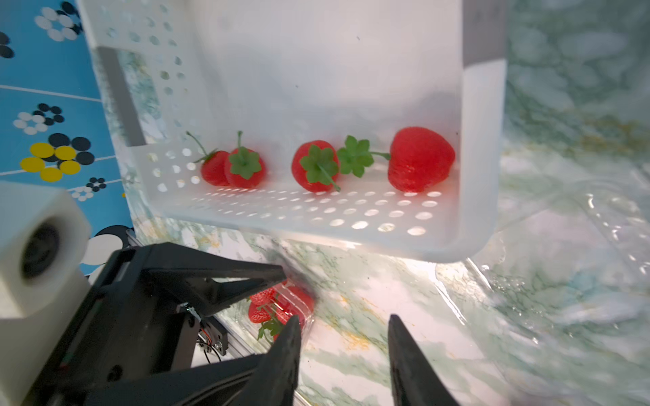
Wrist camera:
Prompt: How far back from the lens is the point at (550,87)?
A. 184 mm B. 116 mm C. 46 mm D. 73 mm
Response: B

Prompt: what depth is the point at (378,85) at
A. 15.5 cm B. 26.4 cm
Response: A

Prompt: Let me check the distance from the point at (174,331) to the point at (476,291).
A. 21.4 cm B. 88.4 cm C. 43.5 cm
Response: A

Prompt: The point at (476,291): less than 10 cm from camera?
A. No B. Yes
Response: A

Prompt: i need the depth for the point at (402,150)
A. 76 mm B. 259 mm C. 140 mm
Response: C

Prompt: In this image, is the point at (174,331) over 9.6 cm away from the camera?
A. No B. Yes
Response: B

